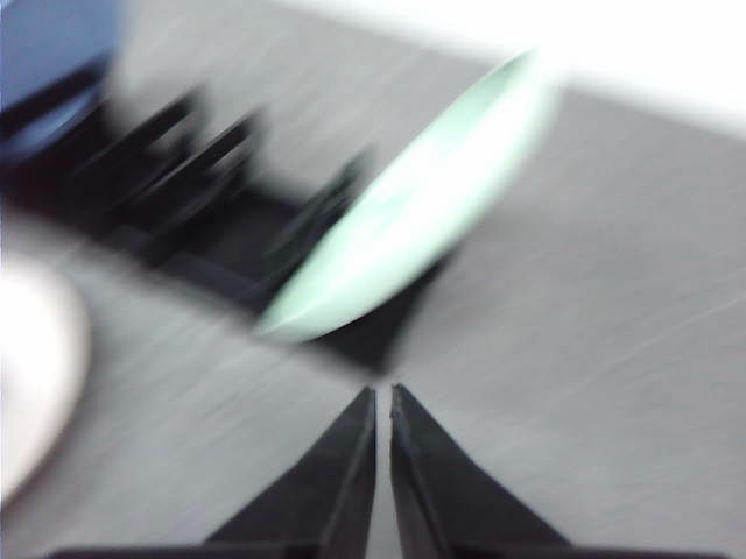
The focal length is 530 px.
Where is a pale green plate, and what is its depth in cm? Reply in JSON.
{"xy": [417, 209], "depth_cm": 20.5}
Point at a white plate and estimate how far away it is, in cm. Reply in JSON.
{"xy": [44, 331], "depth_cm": 32.2}
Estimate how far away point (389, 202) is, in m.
0.361
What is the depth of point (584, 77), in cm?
60.9
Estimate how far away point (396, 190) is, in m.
0.336
